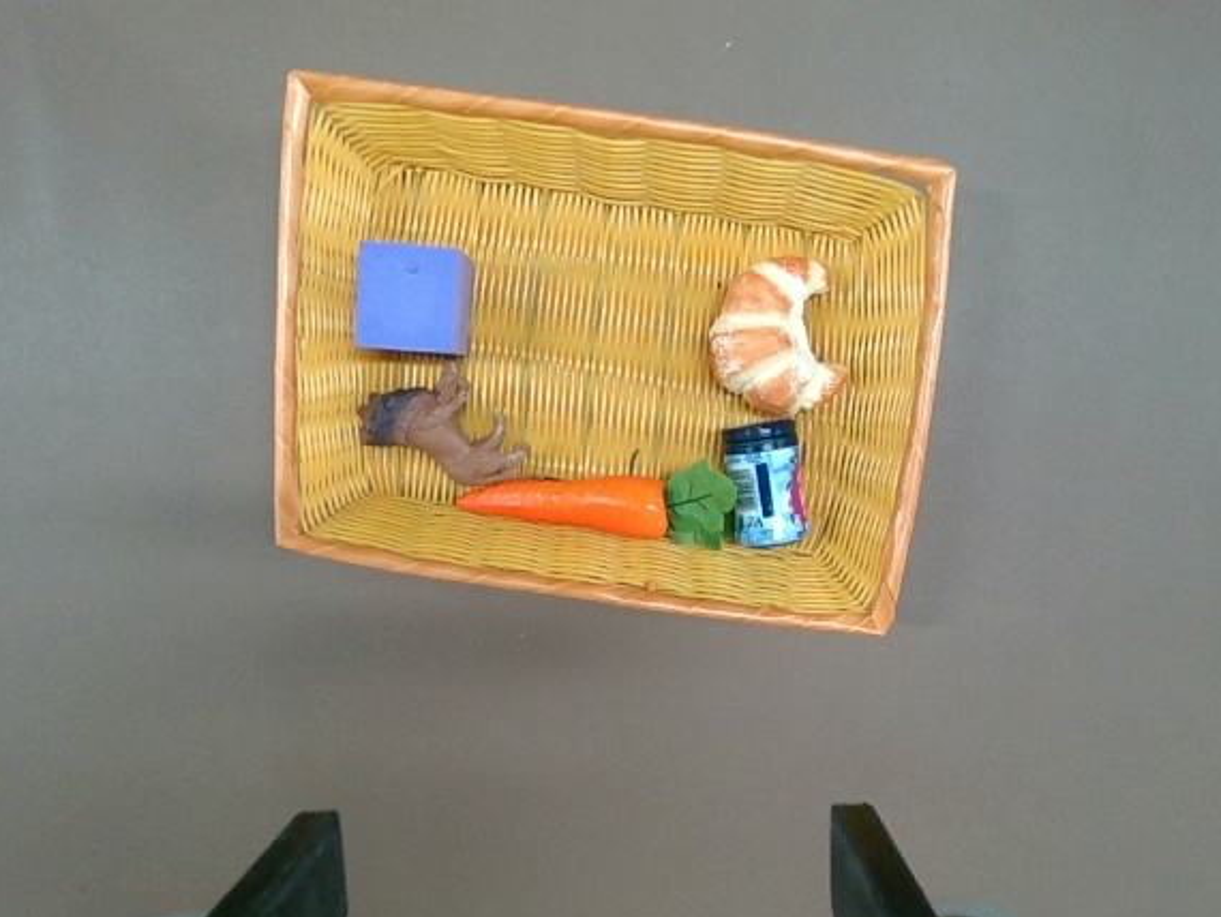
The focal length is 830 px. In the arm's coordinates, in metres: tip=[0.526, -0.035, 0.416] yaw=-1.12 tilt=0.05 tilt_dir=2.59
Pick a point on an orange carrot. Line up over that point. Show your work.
Orange carrot: at (624, 504)
Where the gripper would land: (648, 526)
Error right in the picture ≈ -0.016 m
Error up in the picture ≈ 0.013 m
Picture right, in the arm's axes = (cos(yaw), sin(yaw)) = (cos(-1.12), sin(-1.12)) = (0.436, -0.900)
Picture up, in the arm's axes = (-sin(yaw), cos(yaw)) = (0.900, 0.436)
Move = error right * picture right + error up * picture up = -0.016 * (0.436, -0.900) + 0.013 * (0.900, 0.436) = (0.005, 0.020) m
New position = tip + move = (0.526, -0.035) + (0.005, 0.020) = (0.531, -0.015) m
Distance to move = sqrt(0.005^2 + 0.020^2) = 0.021 m
Lined up to begin with (within 0.02 m)? 0.021 >= 0.02, so no
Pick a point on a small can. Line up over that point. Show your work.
Small can: at (761, 451)
Where the gripper would land: (648, 526)
Error right in the picture ≈ 0.071 m
Error up in the picture ≈ 0.049 m
Picture right, in the arm's axes = (cos(yaw), sin(yaw)) = (cos(-1.12), sin(-1.12)) = (0.436, -0.900)
Picture up, in the arm's axes = (-sin(yaw), cos(yaw)) = (0.900, 0.436)
Move = error right * picture right + error up * picture up = 0.071 * (0.436, -0.900) + 0.049 * (0.900, 0.436) = (0.075, -0.043) m
New position = tip + move = (0.526, -0.035) + (0.075, -0.043) = (0.601, -0.078) m
Distance to move = sqrt(0.075^2 + (-0.043)^2) = 0.086 m
Lined up to begin with (within 0.02 m)? 0.086 >= 0.02, so no
